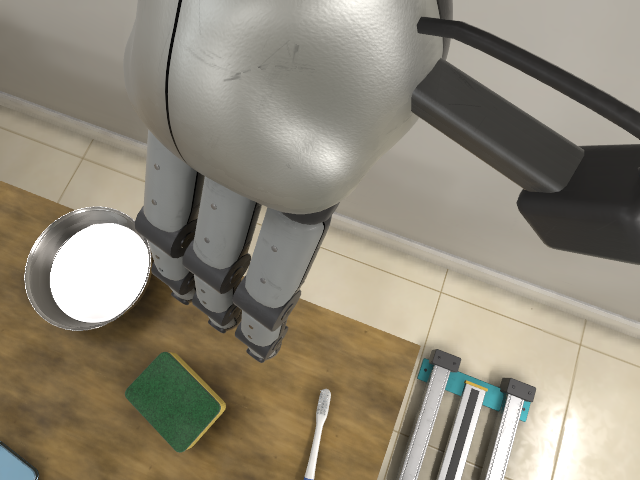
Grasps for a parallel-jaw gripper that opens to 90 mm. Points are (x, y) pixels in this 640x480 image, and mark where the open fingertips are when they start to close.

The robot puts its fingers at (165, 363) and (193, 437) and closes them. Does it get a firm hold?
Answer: No

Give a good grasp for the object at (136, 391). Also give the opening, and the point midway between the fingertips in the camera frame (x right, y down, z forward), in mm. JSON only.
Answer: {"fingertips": [[151, 430], [206, 369]], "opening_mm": 88, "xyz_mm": [-162, 184, 520]}

